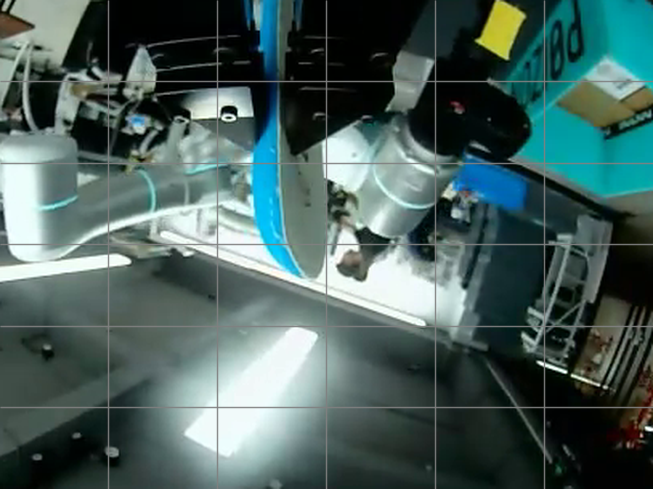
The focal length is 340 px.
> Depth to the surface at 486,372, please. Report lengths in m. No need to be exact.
3.9 meters.
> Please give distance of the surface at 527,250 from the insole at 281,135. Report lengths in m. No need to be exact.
1.9 meters.
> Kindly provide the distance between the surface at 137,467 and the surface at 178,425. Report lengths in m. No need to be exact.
0.5 meters.
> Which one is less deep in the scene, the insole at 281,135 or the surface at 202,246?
The insole at 281,135.
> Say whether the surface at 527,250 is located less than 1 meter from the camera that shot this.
No.
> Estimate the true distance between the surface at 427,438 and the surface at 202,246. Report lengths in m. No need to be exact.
3.8 meters.
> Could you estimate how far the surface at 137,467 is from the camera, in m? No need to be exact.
1.5 meters.
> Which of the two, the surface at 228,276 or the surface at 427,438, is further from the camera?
The surface at 228,276.
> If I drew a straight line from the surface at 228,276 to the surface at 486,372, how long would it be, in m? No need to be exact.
3.8 meters.
